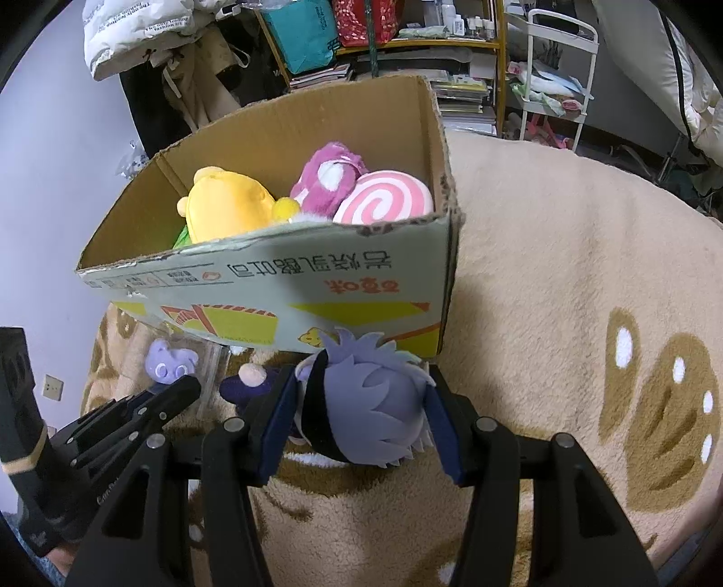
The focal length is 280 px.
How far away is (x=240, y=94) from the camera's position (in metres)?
0.709

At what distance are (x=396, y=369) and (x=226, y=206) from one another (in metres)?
0.168

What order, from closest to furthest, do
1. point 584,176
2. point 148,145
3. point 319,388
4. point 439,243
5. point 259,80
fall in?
point 439,243
point 319,388
point 584,176
point 148,145
point 259,80

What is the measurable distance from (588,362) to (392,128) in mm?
210

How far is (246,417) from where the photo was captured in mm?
81

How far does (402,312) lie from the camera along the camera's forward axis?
109 millimetres

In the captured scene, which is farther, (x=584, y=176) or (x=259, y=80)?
(x=259, y=80)

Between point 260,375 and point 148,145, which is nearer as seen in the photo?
point 260,375

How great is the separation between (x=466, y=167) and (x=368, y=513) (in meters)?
0.296

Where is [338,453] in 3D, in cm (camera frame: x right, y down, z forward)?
(-0.9, 6.4, 10.4)

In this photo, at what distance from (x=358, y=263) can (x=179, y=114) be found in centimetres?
98.0

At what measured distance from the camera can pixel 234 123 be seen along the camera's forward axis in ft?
0.552

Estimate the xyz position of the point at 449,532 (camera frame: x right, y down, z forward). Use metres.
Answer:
(0.053, 0.137, 0.115)

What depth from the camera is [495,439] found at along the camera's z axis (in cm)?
6.8

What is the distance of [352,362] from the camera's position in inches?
4.18

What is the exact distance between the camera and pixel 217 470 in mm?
55

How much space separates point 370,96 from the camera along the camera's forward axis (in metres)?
0.149

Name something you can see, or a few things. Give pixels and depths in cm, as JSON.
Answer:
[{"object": "open cardboard box", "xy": [271, 289], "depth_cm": 10.0}, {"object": "navy outfit", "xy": [246, 390], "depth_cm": 11.9}]
